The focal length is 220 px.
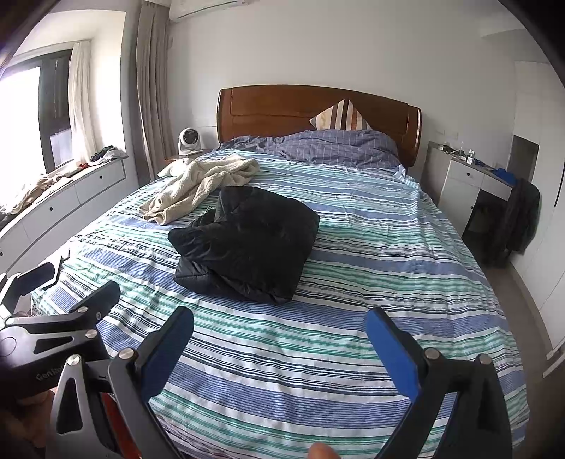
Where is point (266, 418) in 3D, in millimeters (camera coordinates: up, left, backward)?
(-262, 21, -247)

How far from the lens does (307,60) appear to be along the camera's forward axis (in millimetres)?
1376

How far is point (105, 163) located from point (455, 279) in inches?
97.75

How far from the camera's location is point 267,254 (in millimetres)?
422

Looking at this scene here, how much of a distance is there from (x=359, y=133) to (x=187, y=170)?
1.290m

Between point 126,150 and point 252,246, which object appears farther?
point 126,150

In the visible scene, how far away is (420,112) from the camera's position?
135.6 centimetres

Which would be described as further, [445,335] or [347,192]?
[347,192]

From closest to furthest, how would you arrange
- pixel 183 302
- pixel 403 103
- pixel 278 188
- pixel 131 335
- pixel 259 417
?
pixel 259 417, pixel 131 335, pixel 183 302, pixel 278 188, pixel 403 103

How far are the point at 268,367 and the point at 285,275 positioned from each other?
17.6 centimetres

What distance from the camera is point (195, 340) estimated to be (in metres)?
0.360

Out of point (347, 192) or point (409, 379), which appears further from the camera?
point (347, 192)

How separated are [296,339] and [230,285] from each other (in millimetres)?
172

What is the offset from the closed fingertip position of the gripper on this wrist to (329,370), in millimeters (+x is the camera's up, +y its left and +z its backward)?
(-182, -84, -192)

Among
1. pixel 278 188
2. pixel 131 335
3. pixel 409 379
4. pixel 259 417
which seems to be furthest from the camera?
pixel 278 188

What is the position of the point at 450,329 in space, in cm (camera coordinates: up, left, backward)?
(-20.7, -41.1, -37.2)

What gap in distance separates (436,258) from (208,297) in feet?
2.247

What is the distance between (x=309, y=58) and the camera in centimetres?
136.2

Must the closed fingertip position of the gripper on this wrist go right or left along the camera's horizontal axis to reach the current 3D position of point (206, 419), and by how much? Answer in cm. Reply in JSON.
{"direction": "left", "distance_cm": 11.3}

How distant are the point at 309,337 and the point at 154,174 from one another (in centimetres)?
221.9

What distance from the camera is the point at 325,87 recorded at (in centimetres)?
145.4

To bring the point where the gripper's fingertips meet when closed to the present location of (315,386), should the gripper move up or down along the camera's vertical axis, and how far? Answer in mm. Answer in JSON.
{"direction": "down", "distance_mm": 198}

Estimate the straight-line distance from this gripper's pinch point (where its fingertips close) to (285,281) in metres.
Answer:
0.285

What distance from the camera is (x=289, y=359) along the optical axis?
13.41 inches

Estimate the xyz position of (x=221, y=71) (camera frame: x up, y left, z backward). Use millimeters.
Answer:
(1663, 570, -1532)

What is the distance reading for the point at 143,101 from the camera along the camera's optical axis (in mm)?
1436

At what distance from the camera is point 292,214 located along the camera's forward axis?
550mm
